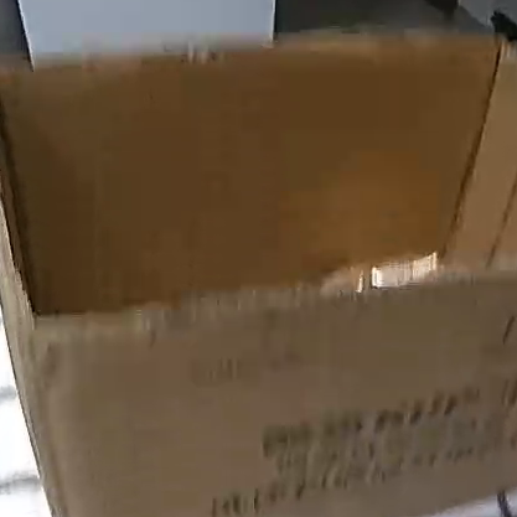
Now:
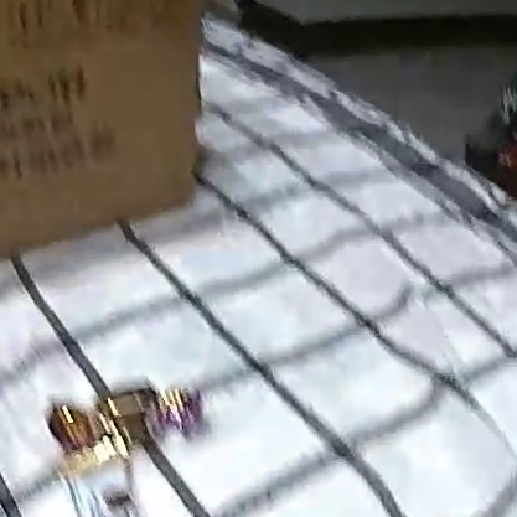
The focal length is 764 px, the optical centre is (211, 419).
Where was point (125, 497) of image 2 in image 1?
out of view
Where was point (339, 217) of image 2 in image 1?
out of view
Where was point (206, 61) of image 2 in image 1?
out of view
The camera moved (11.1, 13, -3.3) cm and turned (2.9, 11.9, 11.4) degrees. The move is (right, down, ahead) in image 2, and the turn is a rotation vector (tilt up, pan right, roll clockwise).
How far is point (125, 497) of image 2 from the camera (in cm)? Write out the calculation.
In image 1: out of view, so can't triangulate
Estimated depth ~ 25.7 cm
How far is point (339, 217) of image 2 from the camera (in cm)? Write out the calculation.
In image 1: out of view, so can't triangulate
Estimated depth ~ 39.7 cm
